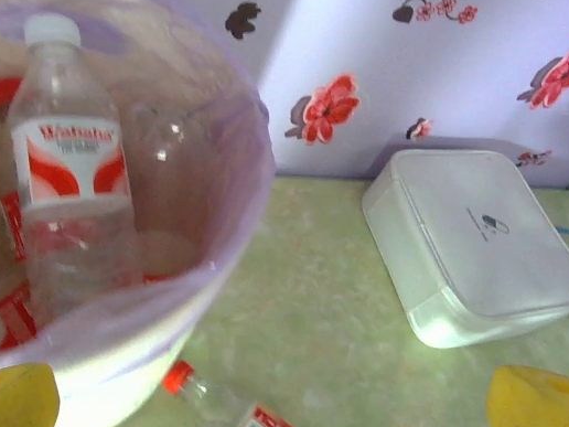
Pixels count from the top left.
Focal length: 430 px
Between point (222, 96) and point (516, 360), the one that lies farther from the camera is point (516, 360).
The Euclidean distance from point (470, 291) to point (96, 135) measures 430 mm.
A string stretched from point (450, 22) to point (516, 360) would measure 436 mm.
